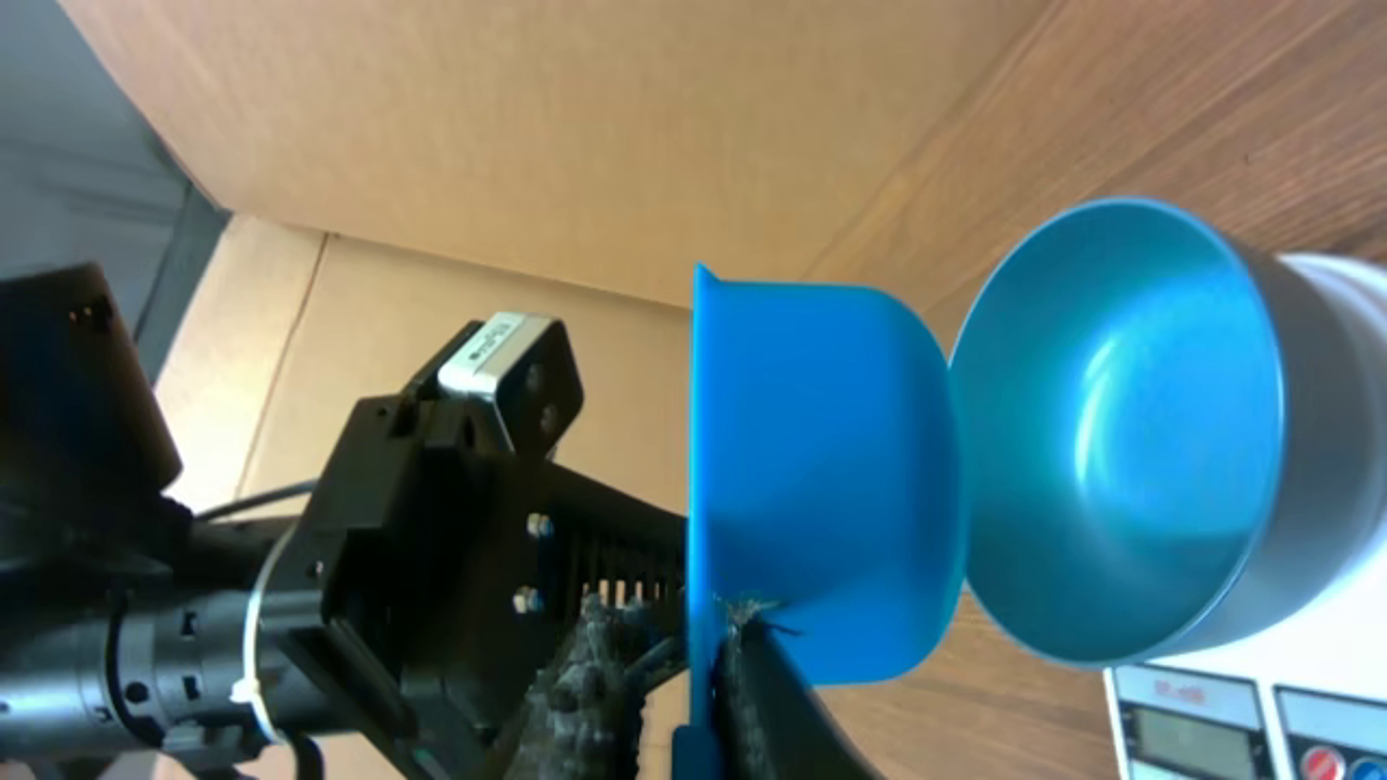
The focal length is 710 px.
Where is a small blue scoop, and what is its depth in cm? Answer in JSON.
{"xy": [826, 484], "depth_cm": 10.8}
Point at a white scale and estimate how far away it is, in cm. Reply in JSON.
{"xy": [1260, 707], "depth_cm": 25.0}
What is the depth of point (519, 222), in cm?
80.5
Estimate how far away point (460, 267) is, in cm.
94.5
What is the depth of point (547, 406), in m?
0.216
